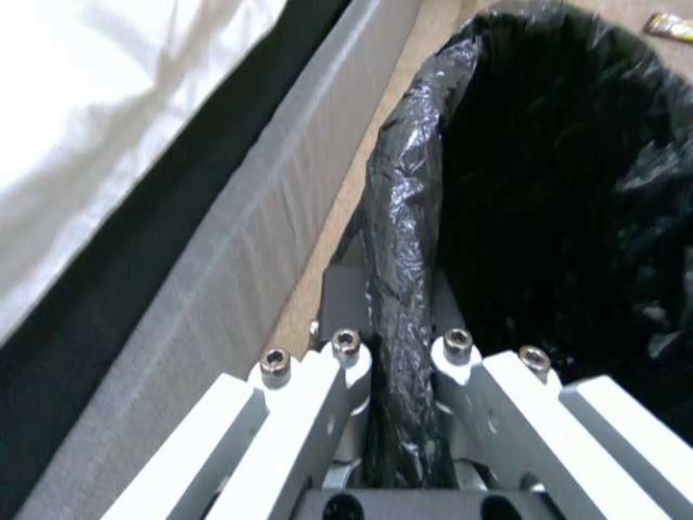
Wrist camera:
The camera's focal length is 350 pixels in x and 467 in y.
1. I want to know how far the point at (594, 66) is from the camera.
0.158 m.
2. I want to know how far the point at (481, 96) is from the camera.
0.150 m.
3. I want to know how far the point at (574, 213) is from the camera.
0.194 m.
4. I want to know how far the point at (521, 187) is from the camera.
0.192 m.
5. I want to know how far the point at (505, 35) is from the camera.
0.143 m.
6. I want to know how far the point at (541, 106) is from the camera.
0.167 m.
